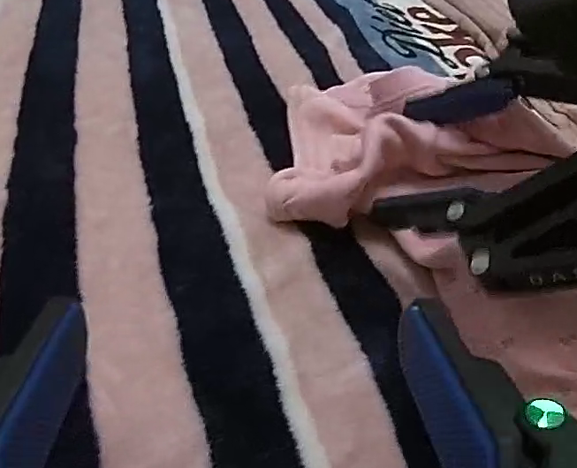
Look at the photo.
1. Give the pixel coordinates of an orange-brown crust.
Not in view.
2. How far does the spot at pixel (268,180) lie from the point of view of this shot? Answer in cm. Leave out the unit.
28.7
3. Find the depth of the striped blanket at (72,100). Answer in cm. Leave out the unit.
28.1
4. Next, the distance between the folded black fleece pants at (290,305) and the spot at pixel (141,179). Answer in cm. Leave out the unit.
Can't see any folded black fleece pants.
